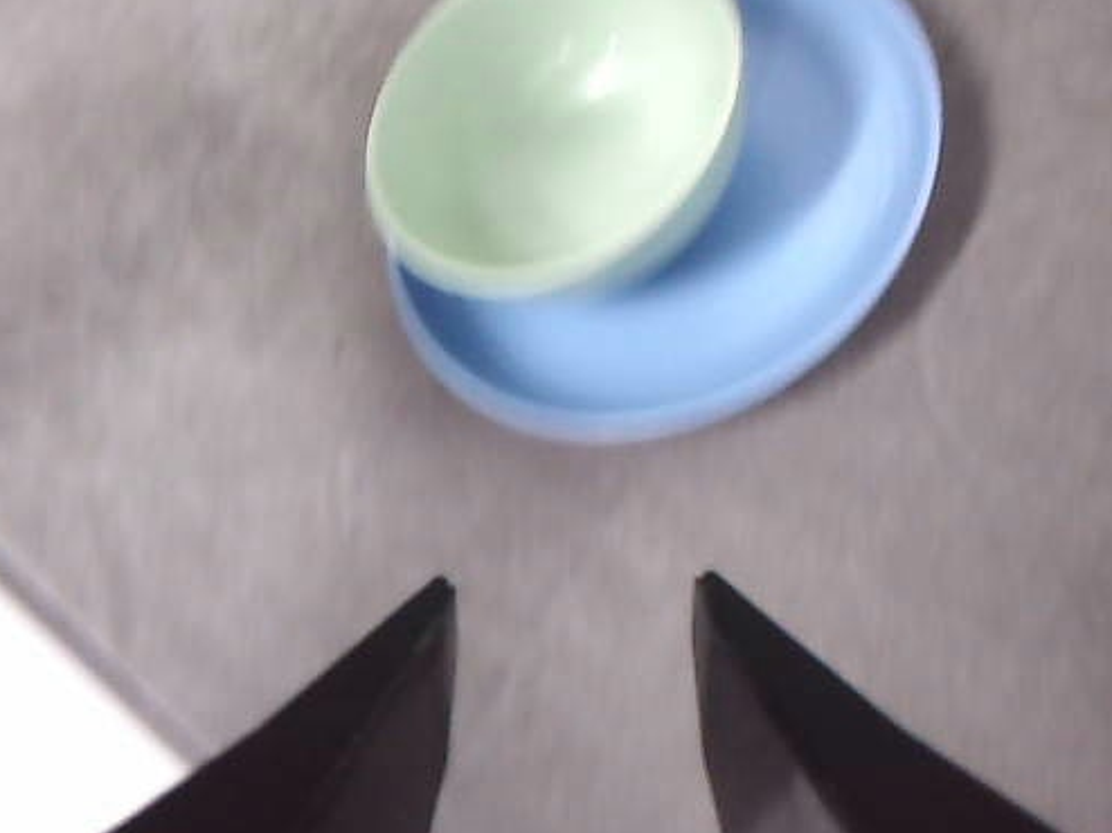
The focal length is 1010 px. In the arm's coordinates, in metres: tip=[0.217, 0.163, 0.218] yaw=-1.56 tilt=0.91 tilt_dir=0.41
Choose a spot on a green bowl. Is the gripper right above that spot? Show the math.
Green bowl: at (554, 138)
Spot straight below the gripper: (878, 749)
Offset right in the picture: about -0.091 m
Offset up in the picture: about 0.223 m
Picture right, in the arm's axes = (cos(yaw), sin(yaw)) = (cos(-1.56), sin(-1.56)) = (0.011, -1.000)
Picture up, in the arm's axes = (-sin(yaw), cos(yaw)) = (1.000, 0.011)
Move = offset right * picture right + offset up * picture up = -0.091 * (0.011, -1.000) + 0.223 * (1.000, 0.011) = (0.222, 0.093) m
Goal = tip + move = (0.217, 0.163) + (0.222, 0.093) = (0.439, 0.256) m
Distance to move = sqrt(0.222^2 + 0.093^2) = 0.241 m
Lined up (within 0.02 m)? 0.241 >= 0.02, so no
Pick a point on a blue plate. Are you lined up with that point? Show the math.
Blue plate: at (674, 352)
Spot straight below the gripper: (878, 749)
Offset right in the picture: about -0.051 m
Offset up in the picture: about 0.128 m
Picture right, in the arm's axes = (cos(yaw), sin(yaw)) = (cos(-1.56), sin(-1.56)) = (0.011, -1.000)
Picture up, in the arm's axes = (-sin(yaw), cos(yaw)) = (1.000, 0.011)
Move = offset right * picture right + offset up * picture up = -0.051 * (0.011, -1.000) + 0.128 * (1.000, 0.011) = (0.127, 0.052) m
Goal = tip + move = (0.217, 0.163) + (0.127, 0.052) = (0.344, 0.215) m
Distance to move = sqrt(0.127^2 + 0.052^2) = 0.137 m
Lined up (within 0.02 m)? 0.137 >= 0.02, so no
